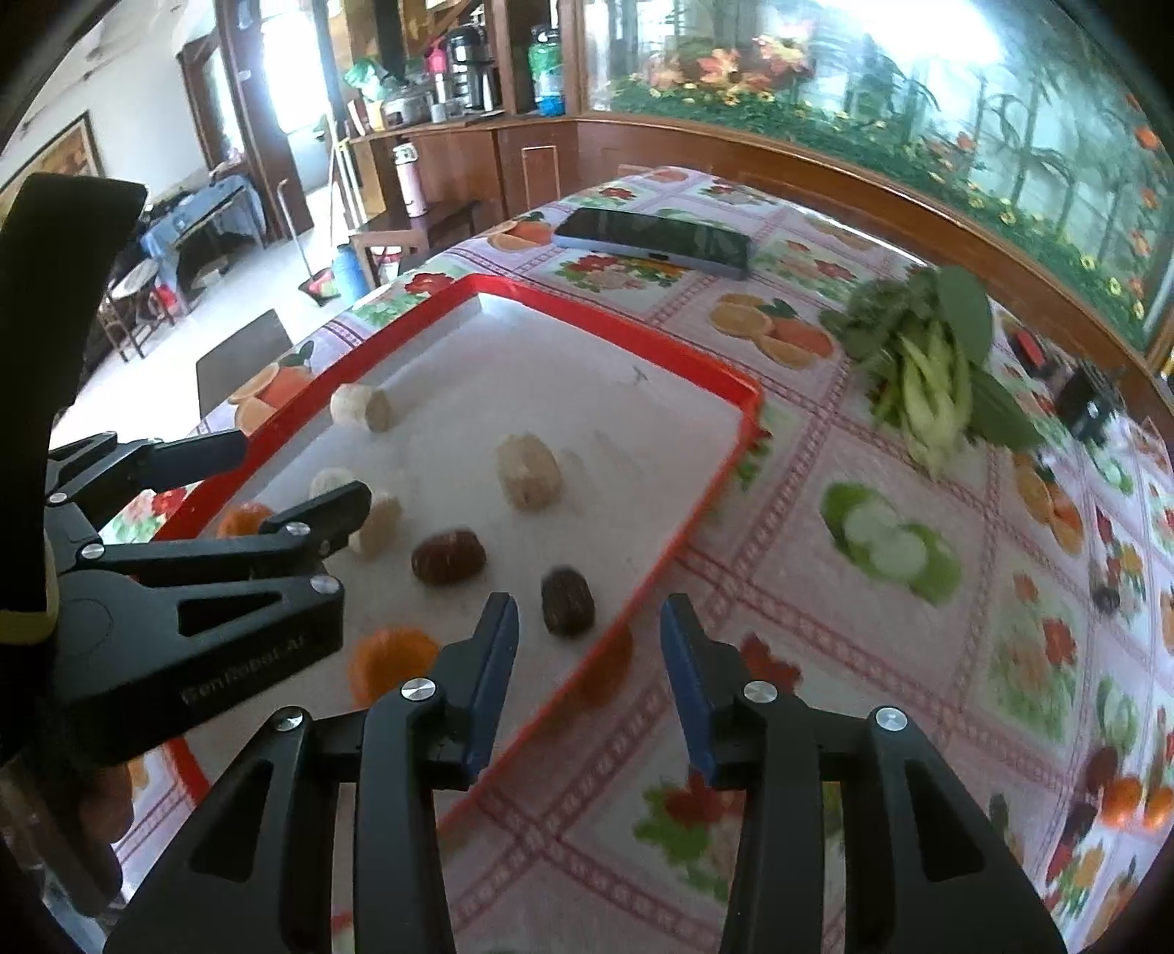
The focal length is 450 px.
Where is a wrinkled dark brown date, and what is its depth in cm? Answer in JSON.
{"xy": [446, 558], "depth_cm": 16.4}
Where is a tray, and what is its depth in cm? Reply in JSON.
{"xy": [646, 422], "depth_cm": 21.9}
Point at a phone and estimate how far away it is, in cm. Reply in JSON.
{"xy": [698, 246], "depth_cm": 31.9}
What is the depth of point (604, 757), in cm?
13.6
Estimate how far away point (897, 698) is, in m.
0.136
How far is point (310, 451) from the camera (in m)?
0.218
